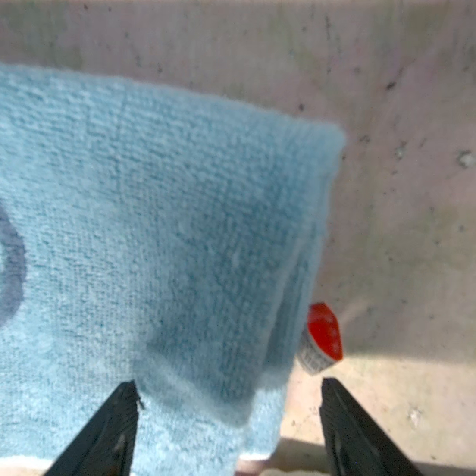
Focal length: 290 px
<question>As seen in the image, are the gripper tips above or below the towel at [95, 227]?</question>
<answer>In the image, the gripper tips are below the towel at [95, 227].</answer>
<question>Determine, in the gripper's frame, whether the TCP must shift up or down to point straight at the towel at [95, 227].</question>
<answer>Move the gripper up.</answer>
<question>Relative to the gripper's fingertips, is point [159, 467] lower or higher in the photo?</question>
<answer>In the photo, point [159, 467] appears lower than the gripper's fingertips.</answer>
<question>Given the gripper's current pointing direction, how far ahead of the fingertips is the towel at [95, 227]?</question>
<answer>About 0.5 in.</answer>
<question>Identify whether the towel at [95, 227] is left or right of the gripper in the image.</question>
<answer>Left, I think.</answer>
